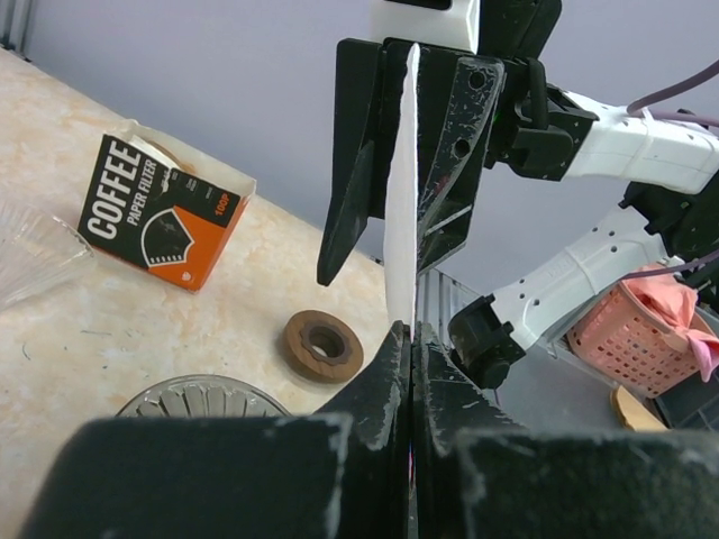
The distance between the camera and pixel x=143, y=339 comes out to 19 inches.
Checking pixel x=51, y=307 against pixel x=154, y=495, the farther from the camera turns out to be pixel x=51, y=307.
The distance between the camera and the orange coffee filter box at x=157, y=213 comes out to 20 inches.
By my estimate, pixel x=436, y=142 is 9 inches from the camera.
